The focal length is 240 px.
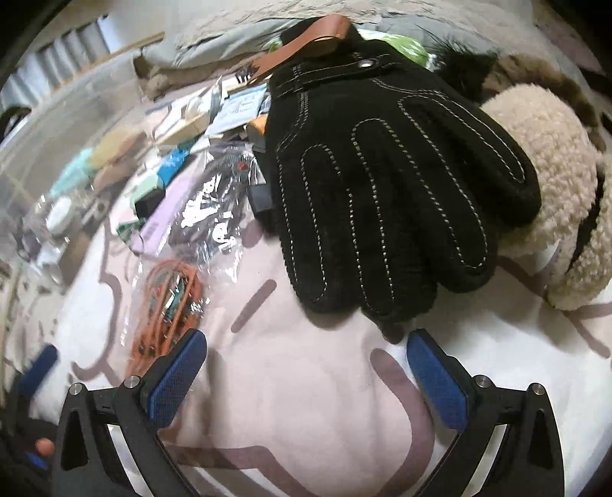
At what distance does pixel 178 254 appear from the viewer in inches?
6.49

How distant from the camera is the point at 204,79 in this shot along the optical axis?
0.57 meters

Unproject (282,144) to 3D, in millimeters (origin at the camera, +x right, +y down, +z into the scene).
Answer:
(-15, -67, 122)

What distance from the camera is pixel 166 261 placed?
0.528ft

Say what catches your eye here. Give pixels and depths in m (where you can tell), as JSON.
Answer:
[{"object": "brown strap", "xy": [306, 42]}, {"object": "black stitched glove", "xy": [386, 184], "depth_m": 0.093}, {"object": "bag", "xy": [168, 298], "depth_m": 0.137}, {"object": "beige fluffy plush", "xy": [555, 199]}]

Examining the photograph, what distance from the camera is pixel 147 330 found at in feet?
0.41

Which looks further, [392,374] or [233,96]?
[233,96]

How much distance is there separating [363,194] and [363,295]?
4.6 centimetres

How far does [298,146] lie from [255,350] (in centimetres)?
11.1

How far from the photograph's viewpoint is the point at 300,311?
125 millimetres

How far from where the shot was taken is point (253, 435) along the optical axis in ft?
0.30

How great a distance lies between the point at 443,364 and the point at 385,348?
35 millimetres

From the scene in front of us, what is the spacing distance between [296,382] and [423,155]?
118 millimetres

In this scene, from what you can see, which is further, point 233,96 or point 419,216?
point 233,96

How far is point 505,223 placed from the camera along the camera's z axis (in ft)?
0.24

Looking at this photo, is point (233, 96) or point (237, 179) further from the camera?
point (233, 96)

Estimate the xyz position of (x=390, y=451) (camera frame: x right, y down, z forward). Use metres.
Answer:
(0.038, 0.086, 0.078)

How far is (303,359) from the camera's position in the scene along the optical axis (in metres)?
0.11
